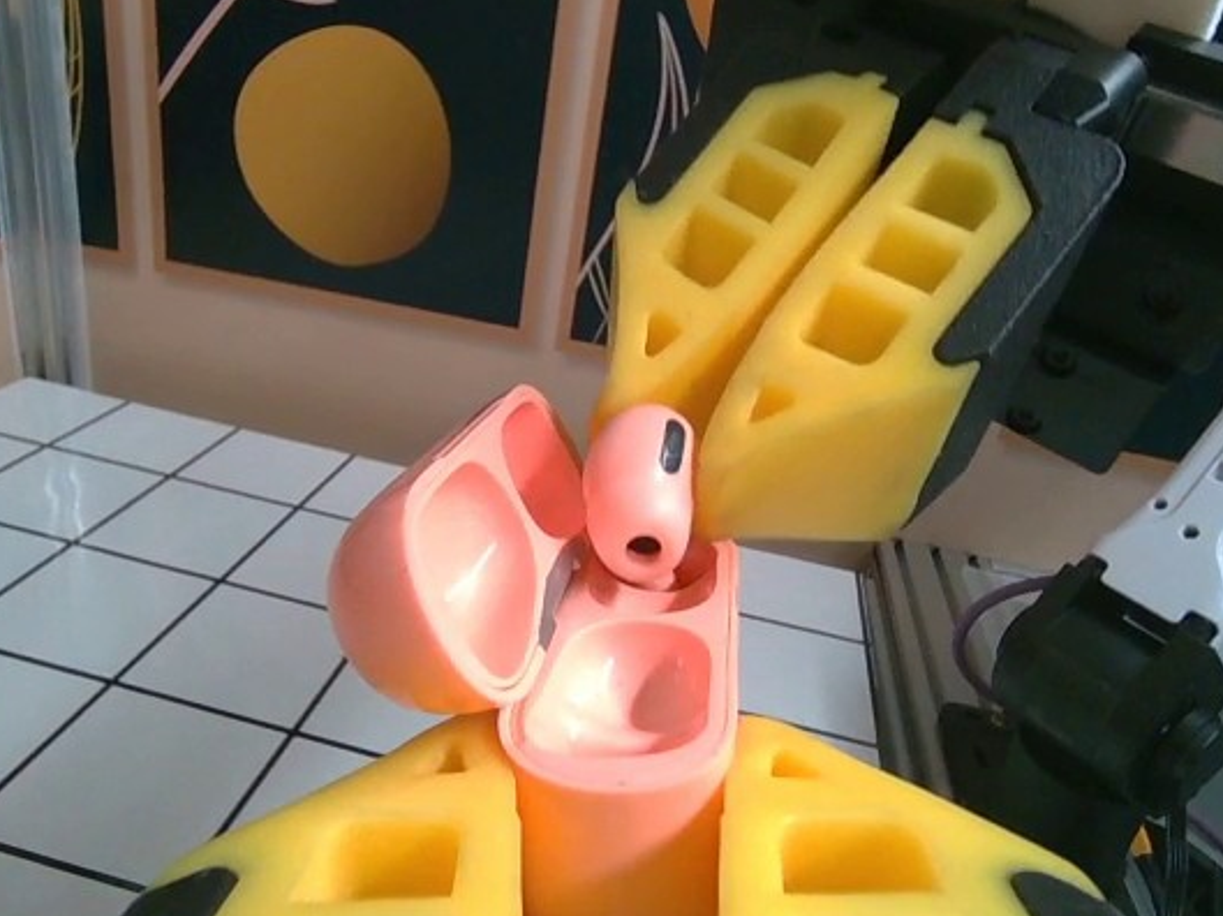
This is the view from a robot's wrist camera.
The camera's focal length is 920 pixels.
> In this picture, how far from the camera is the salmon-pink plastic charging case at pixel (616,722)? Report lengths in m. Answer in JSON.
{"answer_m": 0.09}
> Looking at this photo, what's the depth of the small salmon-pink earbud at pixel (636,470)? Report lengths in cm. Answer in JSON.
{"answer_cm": 10}
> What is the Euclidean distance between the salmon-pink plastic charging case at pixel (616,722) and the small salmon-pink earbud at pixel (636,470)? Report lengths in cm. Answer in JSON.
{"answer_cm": 3}
